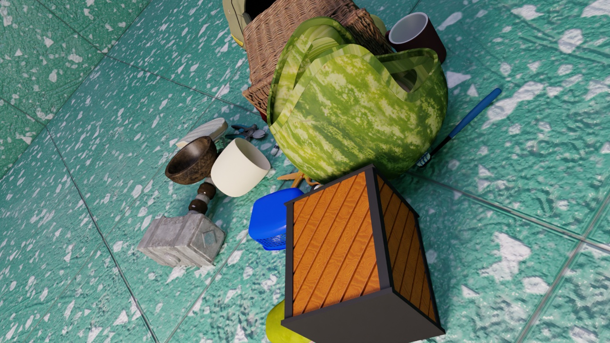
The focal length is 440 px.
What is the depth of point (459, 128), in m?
0.659
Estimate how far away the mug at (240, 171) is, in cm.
90.2
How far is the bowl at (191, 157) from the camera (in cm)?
92.7
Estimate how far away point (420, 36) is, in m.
0.751
